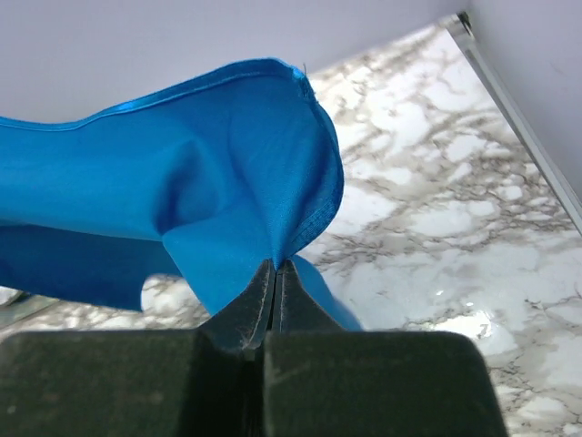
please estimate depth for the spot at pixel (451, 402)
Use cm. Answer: 3.0 cm
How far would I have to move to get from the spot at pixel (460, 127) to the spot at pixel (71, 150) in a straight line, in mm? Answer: 521 mm
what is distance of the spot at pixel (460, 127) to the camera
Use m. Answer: 0.545 m
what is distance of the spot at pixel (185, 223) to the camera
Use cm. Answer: 21.7 cm
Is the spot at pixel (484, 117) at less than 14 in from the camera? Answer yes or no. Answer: No
